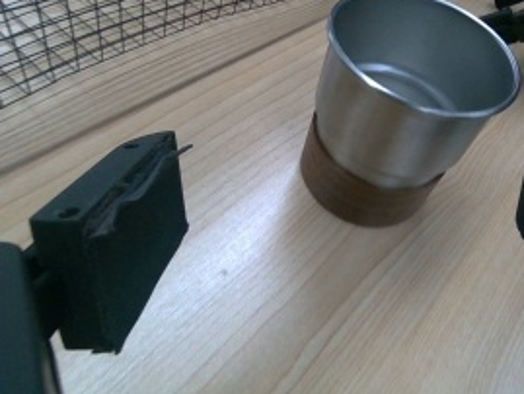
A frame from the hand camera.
width (the cup at (x=410, y=104)) (inches):
2.7
the cup at (x=410, y=104) real-world length (inches):
4.3
camera depth of the cup at (x=410, y=104) (inches):
5.7
